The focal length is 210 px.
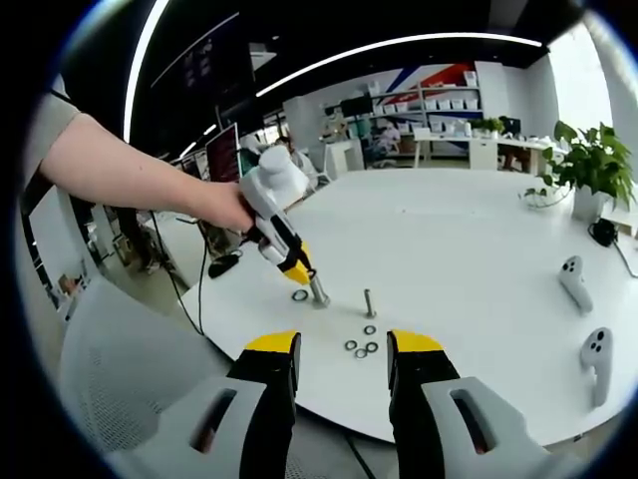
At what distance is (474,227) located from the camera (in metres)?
0.484

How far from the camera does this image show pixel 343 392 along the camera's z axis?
0.745ft

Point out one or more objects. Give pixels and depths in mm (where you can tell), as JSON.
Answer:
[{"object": "washer", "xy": [301, 295], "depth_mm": 421}, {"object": "plant", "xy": [588, 160]}]

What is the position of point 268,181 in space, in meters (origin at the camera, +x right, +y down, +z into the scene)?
(-0.080, -0.071, 0.237)

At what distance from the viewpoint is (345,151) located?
155.10 inches

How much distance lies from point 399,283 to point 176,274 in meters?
2.935

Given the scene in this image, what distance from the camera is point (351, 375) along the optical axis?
9.78 inches

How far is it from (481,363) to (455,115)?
555.6 cm

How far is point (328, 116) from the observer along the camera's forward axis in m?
5.187

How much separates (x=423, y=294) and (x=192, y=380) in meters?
0.458

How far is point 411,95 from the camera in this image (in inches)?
165.96

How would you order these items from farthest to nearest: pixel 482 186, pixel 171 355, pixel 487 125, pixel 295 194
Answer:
pixel 487 125 > pixel 482 186 > pixel 171 355 > pixel 295 194

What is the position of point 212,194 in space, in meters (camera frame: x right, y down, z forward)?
(-0.162, -0.061, 0.240)

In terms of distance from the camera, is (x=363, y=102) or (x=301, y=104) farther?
(x=301, y=104)

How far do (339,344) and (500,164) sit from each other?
4.010 metres

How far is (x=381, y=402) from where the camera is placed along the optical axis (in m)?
0.203

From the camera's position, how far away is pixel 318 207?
86.9 cm

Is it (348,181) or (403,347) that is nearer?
(403,347)
